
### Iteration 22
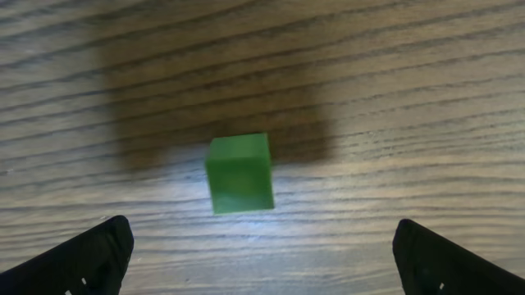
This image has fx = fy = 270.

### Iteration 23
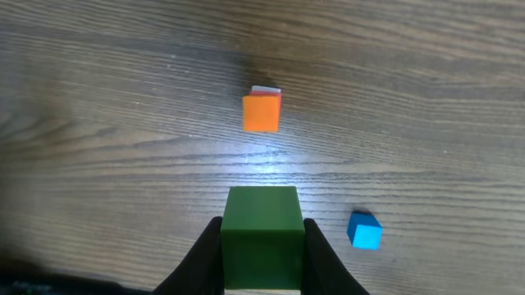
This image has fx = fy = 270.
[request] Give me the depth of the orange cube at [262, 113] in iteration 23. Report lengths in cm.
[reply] 22.2

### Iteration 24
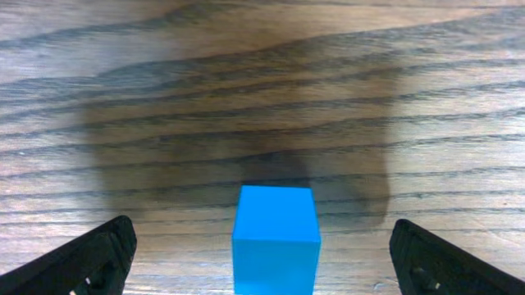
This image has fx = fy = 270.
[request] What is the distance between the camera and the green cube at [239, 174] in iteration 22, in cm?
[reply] 10.9
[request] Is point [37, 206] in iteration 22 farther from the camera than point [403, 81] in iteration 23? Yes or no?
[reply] No

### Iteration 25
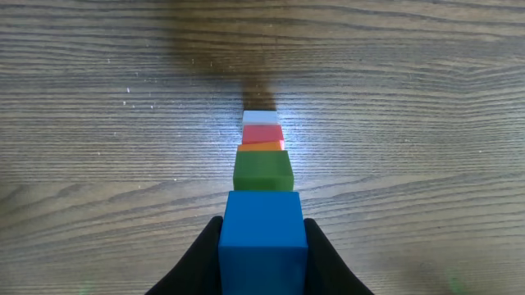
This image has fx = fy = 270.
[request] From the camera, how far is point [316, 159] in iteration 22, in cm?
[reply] 13.7
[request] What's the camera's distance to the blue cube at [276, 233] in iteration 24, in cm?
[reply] 7.8
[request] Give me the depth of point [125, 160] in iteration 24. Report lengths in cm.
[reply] 9.5
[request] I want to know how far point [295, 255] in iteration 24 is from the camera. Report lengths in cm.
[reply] 7.7
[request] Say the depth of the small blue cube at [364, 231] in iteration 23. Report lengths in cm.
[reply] 26.9
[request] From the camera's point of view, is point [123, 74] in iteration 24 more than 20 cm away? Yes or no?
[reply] No
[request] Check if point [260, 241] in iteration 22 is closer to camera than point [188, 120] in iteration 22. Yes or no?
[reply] No
